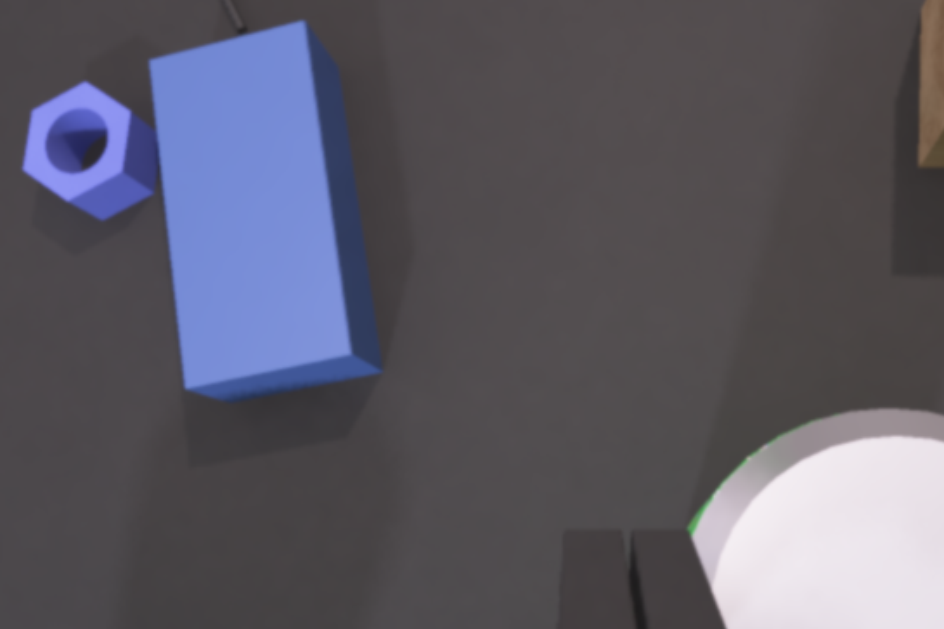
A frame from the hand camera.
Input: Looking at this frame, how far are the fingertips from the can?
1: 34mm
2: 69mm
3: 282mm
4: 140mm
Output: 1
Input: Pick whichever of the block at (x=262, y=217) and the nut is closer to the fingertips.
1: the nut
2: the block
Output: 2
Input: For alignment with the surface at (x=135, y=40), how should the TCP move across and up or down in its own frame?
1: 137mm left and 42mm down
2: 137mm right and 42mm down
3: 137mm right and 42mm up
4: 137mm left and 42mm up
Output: 4
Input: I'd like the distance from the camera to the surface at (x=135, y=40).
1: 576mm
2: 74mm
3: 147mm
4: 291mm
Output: 4
